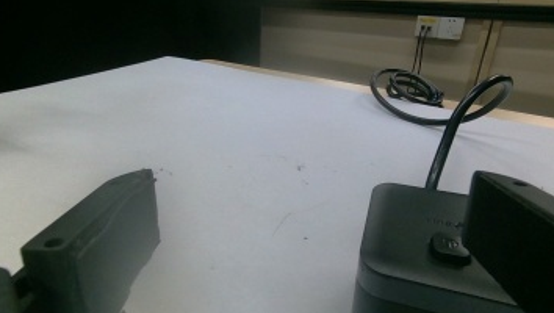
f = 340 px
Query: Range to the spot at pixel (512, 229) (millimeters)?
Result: Approximately 78 mm.
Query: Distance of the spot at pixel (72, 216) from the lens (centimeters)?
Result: Approximately 6.8 cm.
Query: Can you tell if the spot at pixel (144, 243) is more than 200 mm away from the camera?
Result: No.
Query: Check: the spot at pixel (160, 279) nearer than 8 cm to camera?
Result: No.
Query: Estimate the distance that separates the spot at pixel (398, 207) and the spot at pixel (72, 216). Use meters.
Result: Approximately 0.118 m.
